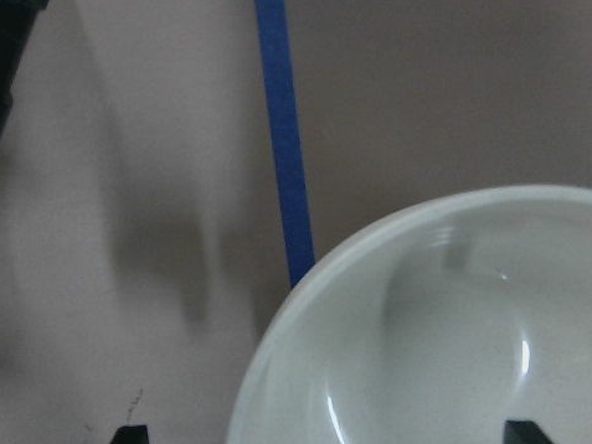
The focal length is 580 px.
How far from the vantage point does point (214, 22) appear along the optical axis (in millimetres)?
192

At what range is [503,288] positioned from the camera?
0.21 metres

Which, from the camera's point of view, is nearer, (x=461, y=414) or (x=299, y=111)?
(x=299, y=111)

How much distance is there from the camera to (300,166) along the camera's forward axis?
0.20m

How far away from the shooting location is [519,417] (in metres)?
0.22

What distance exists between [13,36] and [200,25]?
60mm

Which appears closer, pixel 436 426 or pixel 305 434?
pixel 305 434

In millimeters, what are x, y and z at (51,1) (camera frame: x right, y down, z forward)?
(-80, -72, 187)

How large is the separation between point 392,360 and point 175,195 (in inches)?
3.96

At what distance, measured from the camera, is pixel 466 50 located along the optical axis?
0.20 m

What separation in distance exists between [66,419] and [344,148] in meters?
0.14

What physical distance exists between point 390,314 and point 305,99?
0.08 meters

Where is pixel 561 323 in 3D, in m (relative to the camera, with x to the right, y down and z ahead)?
(0.097, 0.037, 0.213)

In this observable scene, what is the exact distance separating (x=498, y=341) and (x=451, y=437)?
0.136 ft

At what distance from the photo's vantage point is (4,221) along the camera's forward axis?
0.648 feet

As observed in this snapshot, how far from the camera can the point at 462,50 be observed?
0.20 meters

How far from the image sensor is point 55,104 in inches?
7.57

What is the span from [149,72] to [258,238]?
0.223 feet

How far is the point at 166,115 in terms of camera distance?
19.6 centimetres

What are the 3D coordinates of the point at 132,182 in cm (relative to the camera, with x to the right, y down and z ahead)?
(-5.7, -1.4, 19.9)
